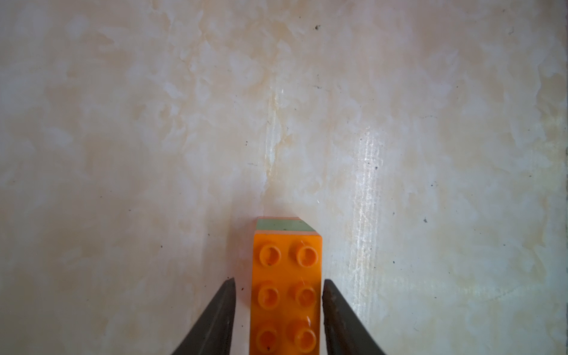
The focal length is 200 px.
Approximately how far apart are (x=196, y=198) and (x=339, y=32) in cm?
16.5

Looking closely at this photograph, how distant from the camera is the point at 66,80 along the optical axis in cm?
14.0

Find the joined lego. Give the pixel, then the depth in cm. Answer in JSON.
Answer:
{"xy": [286, 294], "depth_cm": 8.9}

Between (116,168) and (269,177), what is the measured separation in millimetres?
109

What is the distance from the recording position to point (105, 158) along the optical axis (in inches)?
5.52

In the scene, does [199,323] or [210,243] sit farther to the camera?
[210,243]

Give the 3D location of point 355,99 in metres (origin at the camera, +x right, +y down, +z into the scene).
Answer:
(0.057, -0.058, 0.160)

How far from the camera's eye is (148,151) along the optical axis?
14.3 cm

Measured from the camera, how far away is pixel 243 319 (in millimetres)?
145

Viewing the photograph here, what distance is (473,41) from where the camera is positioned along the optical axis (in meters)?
0.17

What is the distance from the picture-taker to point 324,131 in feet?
0.51

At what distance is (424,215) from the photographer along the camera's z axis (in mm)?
162

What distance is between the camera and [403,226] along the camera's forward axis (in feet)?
0.52

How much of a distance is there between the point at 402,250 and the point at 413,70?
0.14 meters

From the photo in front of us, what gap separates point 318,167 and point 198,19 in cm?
14.1

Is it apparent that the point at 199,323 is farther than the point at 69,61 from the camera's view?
No

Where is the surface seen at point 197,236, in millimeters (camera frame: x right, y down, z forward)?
(-63, 40, 144)

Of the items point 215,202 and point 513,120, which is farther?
point 513,120
